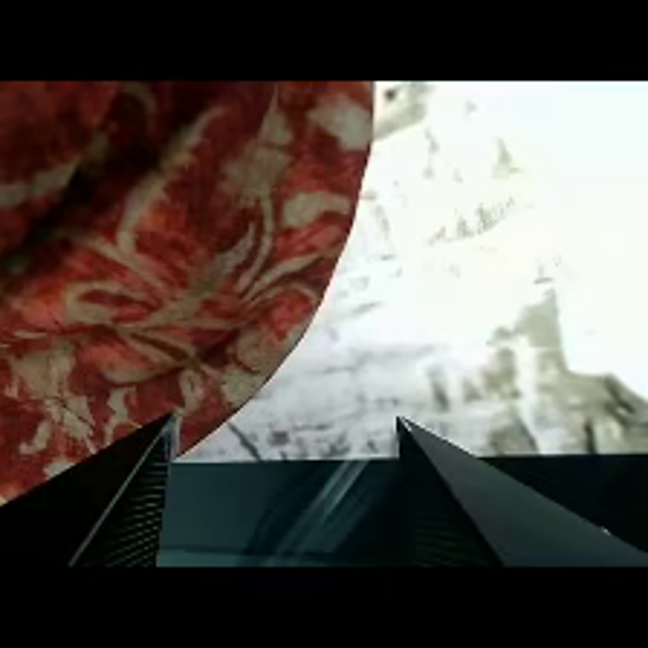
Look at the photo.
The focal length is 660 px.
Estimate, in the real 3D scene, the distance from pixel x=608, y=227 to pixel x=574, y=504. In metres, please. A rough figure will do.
0.08 m
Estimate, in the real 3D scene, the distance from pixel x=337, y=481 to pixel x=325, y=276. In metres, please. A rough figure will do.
0.07 m
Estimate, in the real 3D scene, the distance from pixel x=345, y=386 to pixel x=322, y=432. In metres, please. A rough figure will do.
0.02 m
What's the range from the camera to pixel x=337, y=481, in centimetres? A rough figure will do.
23 cm
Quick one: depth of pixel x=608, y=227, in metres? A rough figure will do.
0.17 m
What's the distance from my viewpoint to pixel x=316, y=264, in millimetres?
207 mm
